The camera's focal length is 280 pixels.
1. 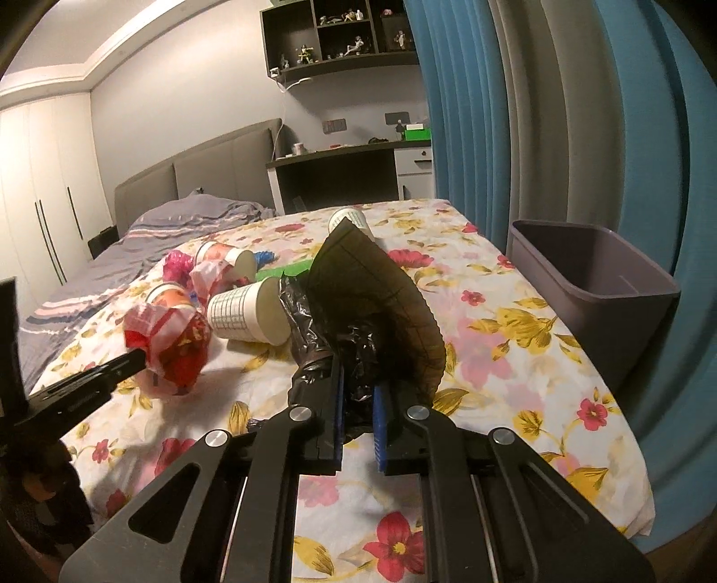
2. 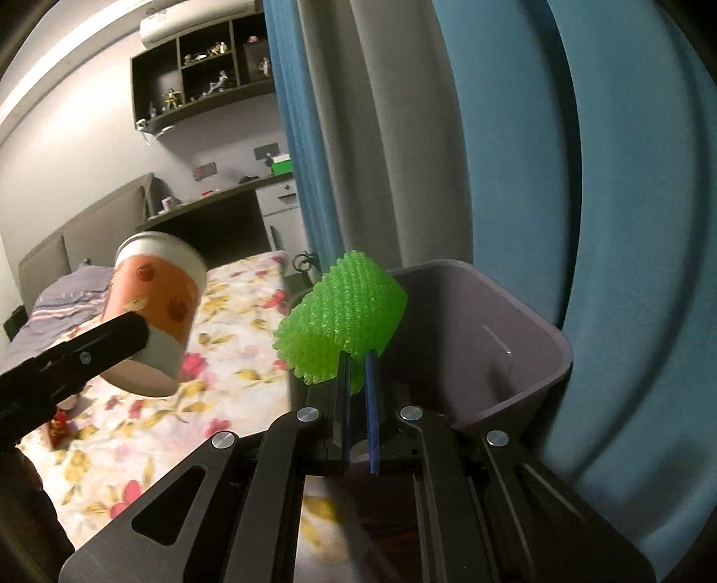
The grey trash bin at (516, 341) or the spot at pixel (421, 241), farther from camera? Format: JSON {"estimate": "spot at pixel (421, 241)"}
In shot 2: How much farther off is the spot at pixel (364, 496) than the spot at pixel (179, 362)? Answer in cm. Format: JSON {"estimate_cm": 3.4}
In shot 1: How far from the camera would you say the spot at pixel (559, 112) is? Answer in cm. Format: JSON {"estimate_cm": 33.4}
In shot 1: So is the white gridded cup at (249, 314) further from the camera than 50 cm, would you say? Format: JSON {"estimate": false}
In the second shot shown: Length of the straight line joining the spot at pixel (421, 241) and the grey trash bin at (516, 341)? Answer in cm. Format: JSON {"estimate_cm": 18.3}
